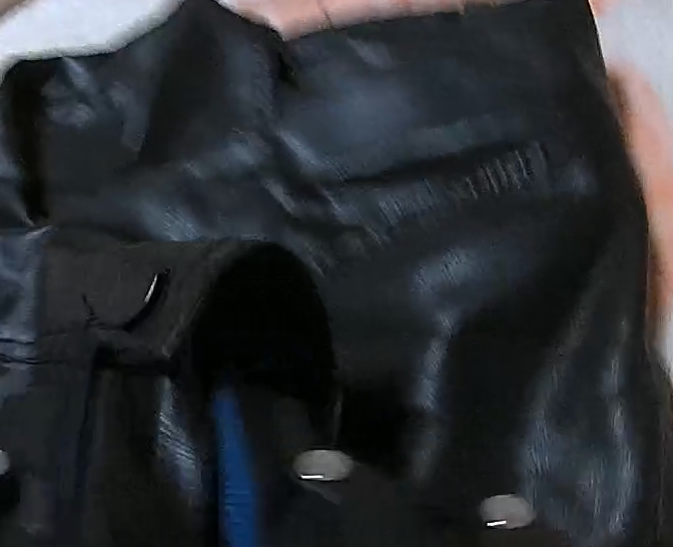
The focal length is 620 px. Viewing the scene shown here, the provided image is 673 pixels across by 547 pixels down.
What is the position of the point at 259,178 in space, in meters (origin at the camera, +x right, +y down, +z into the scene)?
(-0.025, -0.031, 0.203)

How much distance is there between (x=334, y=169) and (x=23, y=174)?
170 mm

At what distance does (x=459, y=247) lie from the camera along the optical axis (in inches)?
6.80

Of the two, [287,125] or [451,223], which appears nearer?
[451,223]

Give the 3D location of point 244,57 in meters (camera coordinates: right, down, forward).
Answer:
(-0.037, -0.093, 0.254)

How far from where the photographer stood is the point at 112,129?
0.277 meters

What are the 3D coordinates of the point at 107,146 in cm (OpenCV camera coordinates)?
(-10.6, -5.9, 26.8)

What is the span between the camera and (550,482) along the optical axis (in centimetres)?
14.9

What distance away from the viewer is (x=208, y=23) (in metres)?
0.266

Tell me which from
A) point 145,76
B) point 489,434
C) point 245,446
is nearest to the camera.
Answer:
point 245,446

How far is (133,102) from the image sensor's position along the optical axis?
28.3 centimetres

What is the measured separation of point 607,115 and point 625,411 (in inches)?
3.46

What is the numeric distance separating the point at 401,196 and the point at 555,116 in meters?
0.055

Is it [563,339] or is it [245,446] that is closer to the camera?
[245,446]

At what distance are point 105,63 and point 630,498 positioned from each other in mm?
331

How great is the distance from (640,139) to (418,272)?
10.9 centimetres

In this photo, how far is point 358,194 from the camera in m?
0.192

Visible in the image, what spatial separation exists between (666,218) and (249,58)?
0.596 ft

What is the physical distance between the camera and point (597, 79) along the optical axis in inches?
7.20

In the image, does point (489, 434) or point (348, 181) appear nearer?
point (489, 434)

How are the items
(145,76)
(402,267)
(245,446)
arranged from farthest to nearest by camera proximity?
(145,76), (402,267), (245,446)

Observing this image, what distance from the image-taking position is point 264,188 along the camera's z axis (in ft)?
0.659

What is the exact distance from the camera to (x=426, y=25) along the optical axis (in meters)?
0.236
